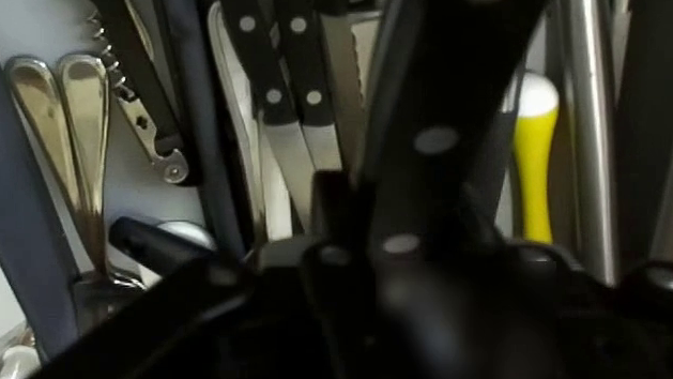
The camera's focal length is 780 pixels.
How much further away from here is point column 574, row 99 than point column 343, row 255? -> about 25.2 cm
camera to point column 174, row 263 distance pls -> about 43.5 cm
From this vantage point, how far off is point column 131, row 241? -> about 43.2 cm
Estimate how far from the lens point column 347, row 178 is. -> about 16.3 cm
